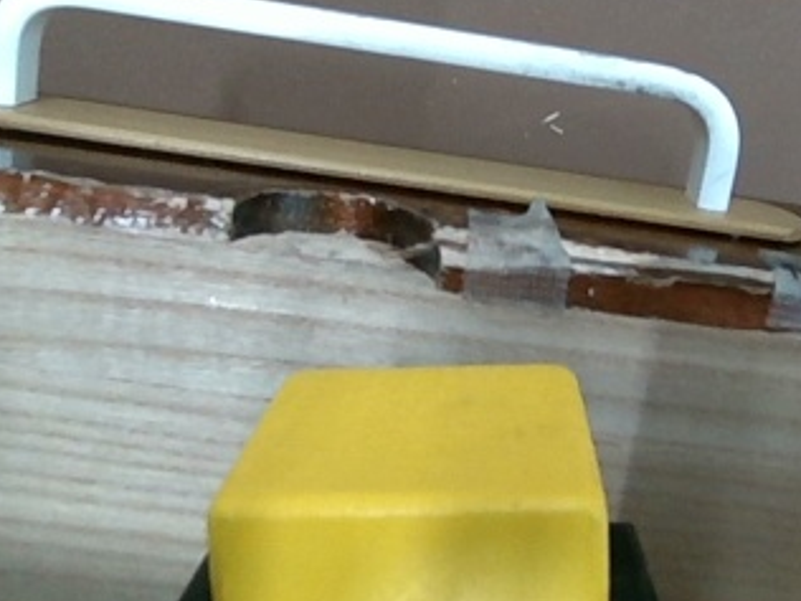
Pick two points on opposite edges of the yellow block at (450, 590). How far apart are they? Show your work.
Real span: about 4.9 cm
Edges: (214, 590), (607, 590)
Span in the image = 607 - 214 = 393 px
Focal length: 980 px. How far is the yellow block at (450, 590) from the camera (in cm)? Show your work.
Depth = focal length * real span / span in the image = 980 * 4.9 / 393 = 12.2 cm
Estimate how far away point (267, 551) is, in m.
0.122
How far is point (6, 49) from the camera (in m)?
0.207
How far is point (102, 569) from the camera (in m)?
0.277
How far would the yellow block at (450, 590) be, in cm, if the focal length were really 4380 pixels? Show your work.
Depth = focal length * real span / span in the image = 4380 * 4.9 / 393 = 54.6 cm
